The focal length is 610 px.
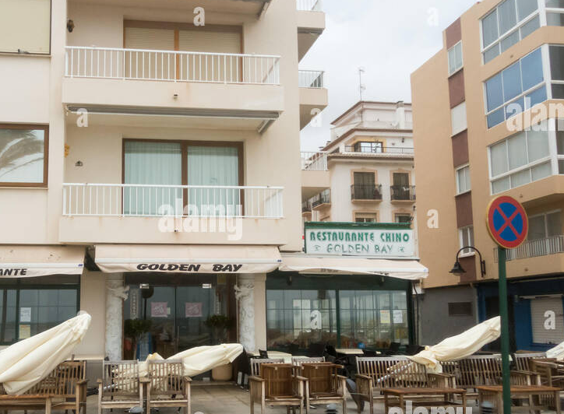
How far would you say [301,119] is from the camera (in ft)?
79.9

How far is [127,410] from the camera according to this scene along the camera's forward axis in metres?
11.1

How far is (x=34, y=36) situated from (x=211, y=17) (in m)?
4.89

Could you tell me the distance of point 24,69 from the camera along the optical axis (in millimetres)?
14856

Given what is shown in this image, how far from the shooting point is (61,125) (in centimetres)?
1485

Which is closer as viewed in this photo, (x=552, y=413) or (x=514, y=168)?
(x=552, y=413)

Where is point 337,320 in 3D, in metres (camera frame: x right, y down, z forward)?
(1.61, 3.36, 18.20)

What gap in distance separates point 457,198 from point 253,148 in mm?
21536

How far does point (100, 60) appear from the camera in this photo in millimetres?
16052

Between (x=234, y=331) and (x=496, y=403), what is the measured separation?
7.85 m

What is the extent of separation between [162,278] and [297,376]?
22.4ft

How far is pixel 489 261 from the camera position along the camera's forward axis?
109ft

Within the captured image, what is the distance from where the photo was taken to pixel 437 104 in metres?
38.2

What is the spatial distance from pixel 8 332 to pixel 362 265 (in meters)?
9.14

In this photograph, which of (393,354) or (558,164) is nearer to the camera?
(393,354)

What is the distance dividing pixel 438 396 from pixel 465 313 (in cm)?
2586

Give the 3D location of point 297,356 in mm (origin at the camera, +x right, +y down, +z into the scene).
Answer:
(376, 3845, 15574)

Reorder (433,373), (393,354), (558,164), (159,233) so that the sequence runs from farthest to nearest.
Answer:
(558,164) → (393,354) → (159,233) → (433,373)

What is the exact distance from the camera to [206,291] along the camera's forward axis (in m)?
17.1

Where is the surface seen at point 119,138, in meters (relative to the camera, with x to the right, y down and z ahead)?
(-4.36, -1.85, 16.14)

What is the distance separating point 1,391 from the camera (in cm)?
1001

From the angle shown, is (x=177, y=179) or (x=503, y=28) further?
(x=503, y=28)

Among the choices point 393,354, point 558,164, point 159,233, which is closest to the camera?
point 159,233
